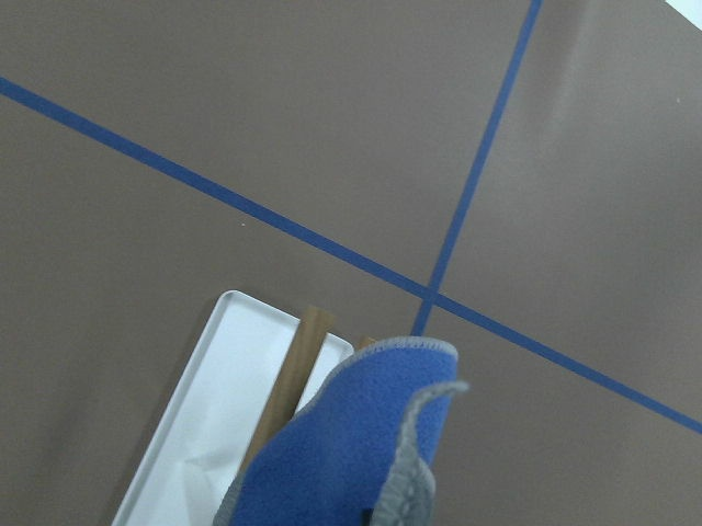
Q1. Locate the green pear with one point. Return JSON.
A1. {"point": null}

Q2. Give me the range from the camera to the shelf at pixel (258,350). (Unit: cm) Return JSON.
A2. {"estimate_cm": null}

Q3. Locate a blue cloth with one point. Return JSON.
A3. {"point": [351, 439]}

